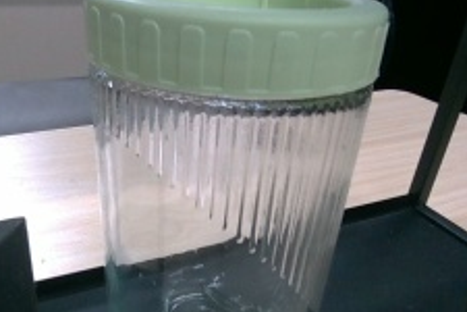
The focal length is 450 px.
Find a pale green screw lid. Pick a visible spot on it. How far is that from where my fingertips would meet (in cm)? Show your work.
Where the fingertips would meet: at (252, 227), depth ≈ 11.4 cm
Pale green screw lid: at (237, 38), depth ≈ 9.0 cm
Forward = object depth − fingertip depth = 9.0 − 11.4 = -2.4 cm
Right of the fingertips ≈ -0.5 cm
Down from the fingertips ≈ -3.9 cm
Total distance = √(forward² + right² + down²) = √((-2.4)² + (-0.5)² + (-3.9)²) = 4.6 cm
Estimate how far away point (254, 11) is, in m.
0.090
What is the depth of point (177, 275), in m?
0.125
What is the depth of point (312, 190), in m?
0.115
